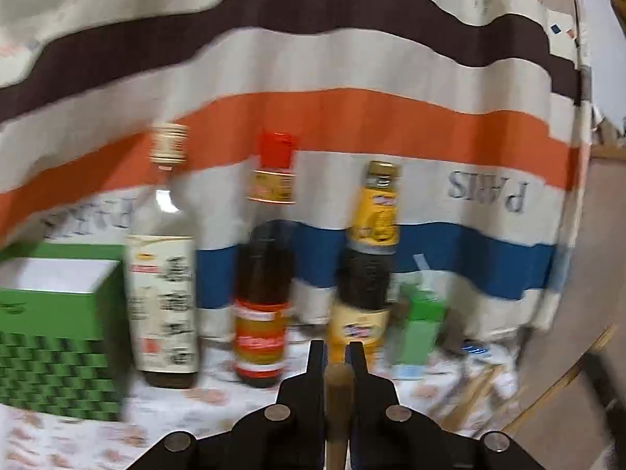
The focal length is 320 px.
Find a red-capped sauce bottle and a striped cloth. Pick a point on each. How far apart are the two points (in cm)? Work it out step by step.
Red-capped sauce bottle: at (265, 258), depth ≈ 29.4 cm
Striped cloth: at (427, 45), depth ≈ 27.8 cm
Gap in the image plane ≈ 28.5 cm
Depth gap = 29.4 − 27.8 = 1.6 cm
Straight-line distance = √(gap in the image plane² + depth gap²) = √(28.5² + 1.6²) = 28.5 cm
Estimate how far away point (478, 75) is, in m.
0.320
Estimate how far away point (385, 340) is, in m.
0.412
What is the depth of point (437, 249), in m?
0.400
